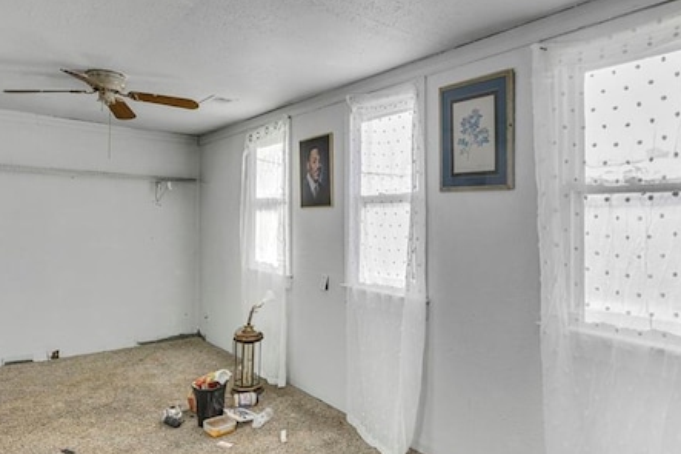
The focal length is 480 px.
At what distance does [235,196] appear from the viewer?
5.02 m

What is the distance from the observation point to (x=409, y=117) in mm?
2963

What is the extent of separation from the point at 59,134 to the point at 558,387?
4.99m

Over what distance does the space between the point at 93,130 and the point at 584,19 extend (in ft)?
15.6

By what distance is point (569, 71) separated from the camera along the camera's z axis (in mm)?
2018

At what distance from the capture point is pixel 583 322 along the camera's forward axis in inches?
78.0

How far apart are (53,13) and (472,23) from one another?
6.42 feet

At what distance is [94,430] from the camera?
10.9 feet

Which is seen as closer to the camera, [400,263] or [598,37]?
[598,37]

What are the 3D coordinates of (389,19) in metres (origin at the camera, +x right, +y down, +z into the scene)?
(0.24, -0.98, 2.26)

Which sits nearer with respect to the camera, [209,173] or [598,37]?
[598,37]

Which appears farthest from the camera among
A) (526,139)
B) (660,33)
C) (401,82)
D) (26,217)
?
(26,217)

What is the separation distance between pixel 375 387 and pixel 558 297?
1440 mm

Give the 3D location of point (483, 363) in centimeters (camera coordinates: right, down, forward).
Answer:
(76, 72, 245)

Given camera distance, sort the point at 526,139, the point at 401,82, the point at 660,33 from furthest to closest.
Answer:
the point at 401,82 → the point at 526,139 → the point at 660,33

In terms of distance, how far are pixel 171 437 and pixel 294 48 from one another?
99.4 inches

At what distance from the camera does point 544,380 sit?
6.74 ft

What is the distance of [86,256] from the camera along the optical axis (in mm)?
5164

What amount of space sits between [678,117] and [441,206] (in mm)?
1251

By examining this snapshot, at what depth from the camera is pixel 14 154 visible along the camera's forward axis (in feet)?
15.7

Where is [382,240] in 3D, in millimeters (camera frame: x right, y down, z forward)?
(283, 92, 3153)

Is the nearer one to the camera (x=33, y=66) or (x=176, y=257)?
(x=33, y=66)

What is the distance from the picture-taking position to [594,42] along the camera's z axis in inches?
76.3
